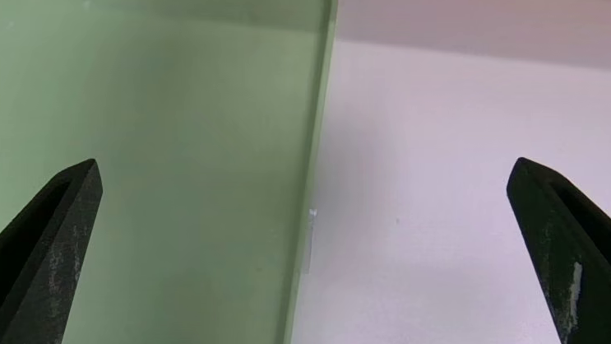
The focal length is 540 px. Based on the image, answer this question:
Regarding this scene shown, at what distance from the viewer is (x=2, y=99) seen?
25.8 cm

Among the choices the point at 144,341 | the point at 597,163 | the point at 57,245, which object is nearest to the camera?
the point at 57,245

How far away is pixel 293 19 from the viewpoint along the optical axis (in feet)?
0.878

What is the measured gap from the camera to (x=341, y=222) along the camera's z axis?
250mm

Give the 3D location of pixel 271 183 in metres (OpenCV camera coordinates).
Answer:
(-0.017, 0.005, 0.252)

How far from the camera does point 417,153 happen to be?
0.844ft

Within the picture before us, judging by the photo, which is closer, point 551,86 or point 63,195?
point 63,195

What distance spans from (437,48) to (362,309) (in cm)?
13.0

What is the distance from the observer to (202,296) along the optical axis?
0.242 metres

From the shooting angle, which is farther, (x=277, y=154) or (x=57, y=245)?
(x=277, y=154)

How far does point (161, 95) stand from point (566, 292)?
20.8 cm

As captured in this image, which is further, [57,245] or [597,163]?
[597,163]

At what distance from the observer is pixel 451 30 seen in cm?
27.0

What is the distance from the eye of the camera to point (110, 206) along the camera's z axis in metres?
0.249

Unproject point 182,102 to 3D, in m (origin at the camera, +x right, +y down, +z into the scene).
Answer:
(-0.061, -0.034, 0.259)

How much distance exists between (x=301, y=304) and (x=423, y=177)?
82 mm

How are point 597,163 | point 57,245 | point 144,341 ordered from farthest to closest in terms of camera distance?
point 597,163
point 144,341
point 57,245

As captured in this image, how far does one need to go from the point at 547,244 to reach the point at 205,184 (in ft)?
0.571

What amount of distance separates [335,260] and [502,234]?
77 mm

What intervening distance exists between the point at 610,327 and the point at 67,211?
0.302 ft

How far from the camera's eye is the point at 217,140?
0.255 m

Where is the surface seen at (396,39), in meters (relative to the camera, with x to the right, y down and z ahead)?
(0.044, -0.064, 0.268)

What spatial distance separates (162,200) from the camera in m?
0.250
